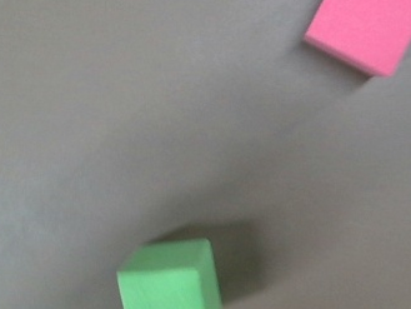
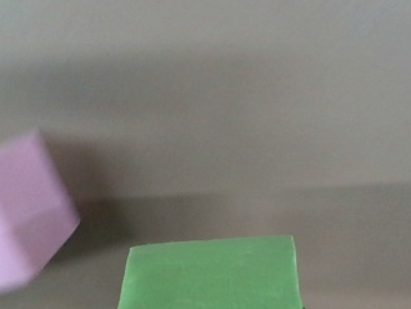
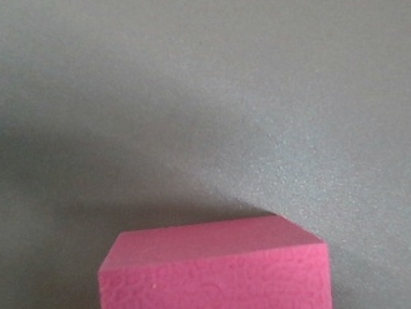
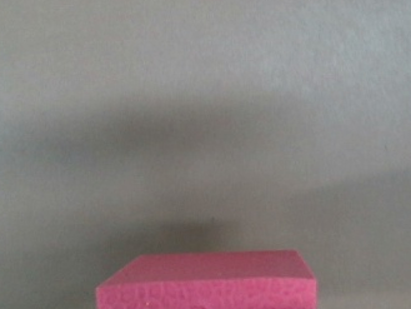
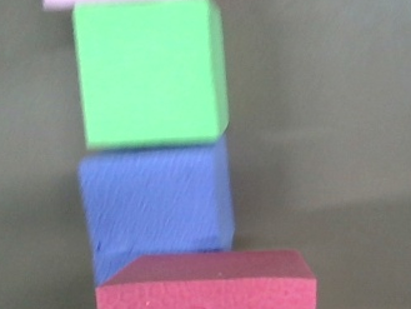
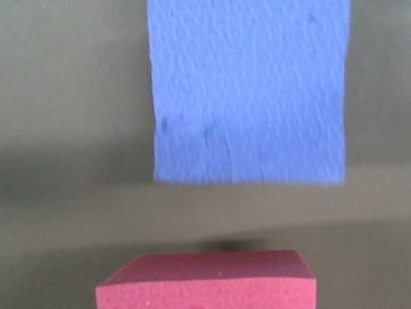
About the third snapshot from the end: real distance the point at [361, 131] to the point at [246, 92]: 6.6 cm
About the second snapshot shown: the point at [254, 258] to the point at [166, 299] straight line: 3.3 cm
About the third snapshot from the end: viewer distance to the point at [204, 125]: 26.5 cm
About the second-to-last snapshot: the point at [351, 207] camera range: 26.3 cm
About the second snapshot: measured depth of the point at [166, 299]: 13.8 cm
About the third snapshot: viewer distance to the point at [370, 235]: 18.3 cm
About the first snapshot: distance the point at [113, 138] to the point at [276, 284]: 17.8 cm
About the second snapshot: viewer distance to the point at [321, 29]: 23.1 cm
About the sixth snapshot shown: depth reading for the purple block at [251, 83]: 14.4 cm
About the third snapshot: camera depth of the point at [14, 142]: 17.6 cm
